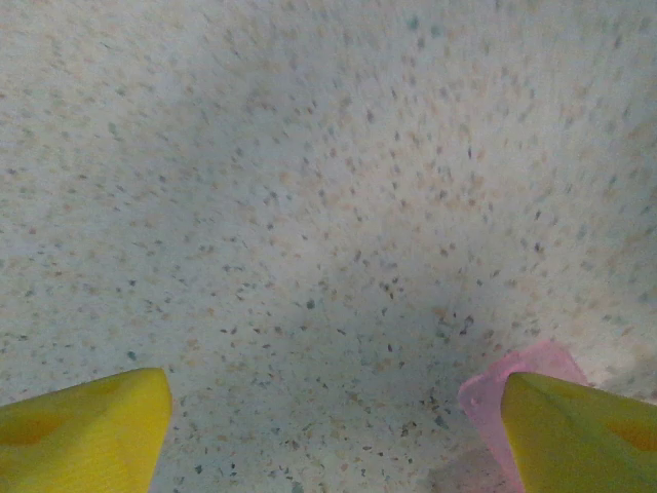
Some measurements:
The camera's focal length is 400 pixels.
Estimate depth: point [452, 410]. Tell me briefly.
The estimated depth of point [452, 410] from the camera is 125 millimetres.
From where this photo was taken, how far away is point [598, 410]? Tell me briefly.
The z-distance from the camera to point [598, 410] is 69 millimetres.
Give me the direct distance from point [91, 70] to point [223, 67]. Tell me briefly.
The distance separating point [91, 70] and point [223, 67] is roughly 75 millimetres.
